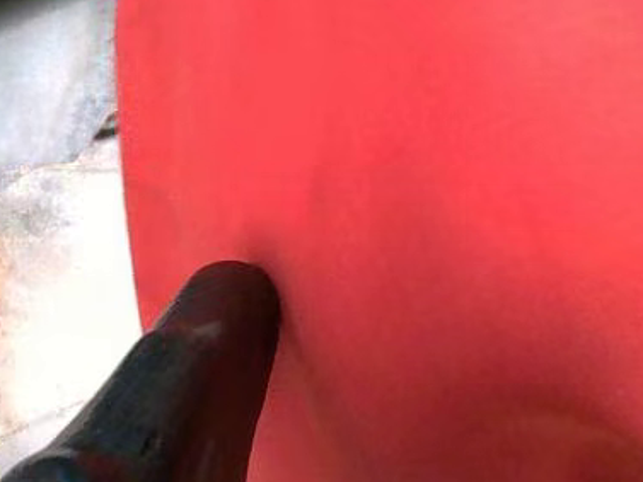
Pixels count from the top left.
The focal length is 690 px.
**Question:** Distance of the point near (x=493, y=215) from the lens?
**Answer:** 0.065 m

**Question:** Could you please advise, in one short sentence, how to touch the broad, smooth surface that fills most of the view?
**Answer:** Touch it gently so that you don't dent or scratch it.

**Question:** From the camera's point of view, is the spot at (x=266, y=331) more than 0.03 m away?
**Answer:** Yes

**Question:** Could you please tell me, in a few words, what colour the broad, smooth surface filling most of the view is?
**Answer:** Bright red

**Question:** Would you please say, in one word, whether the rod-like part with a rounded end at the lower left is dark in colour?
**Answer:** Yes

